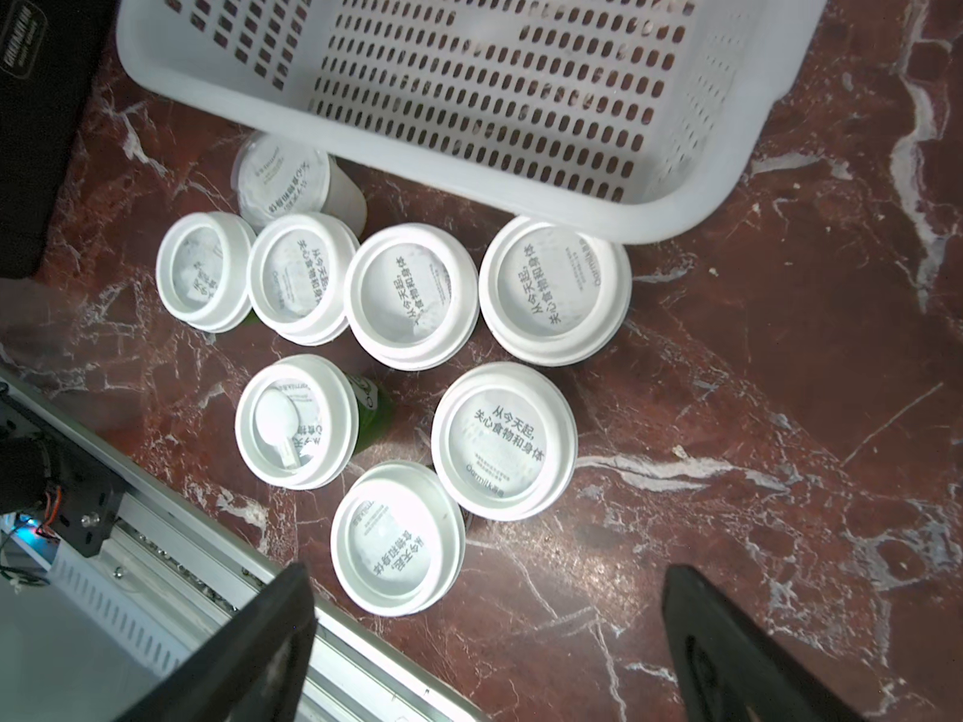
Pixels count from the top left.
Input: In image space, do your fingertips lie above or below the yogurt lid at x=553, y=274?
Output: Below
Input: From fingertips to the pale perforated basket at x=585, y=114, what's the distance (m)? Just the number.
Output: 0.260
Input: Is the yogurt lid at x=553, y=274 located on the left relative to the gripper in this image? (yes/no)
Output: No
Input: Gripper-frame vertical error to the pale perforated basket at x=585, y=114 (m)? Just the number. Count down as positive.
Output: -0.100
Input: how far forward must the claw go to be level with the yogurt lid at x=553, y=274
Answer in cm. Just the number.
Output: 13.1
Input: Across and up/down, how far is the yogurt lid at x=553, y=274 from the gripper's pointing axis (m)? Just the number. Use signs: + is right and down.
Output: [0.031, -0.032]
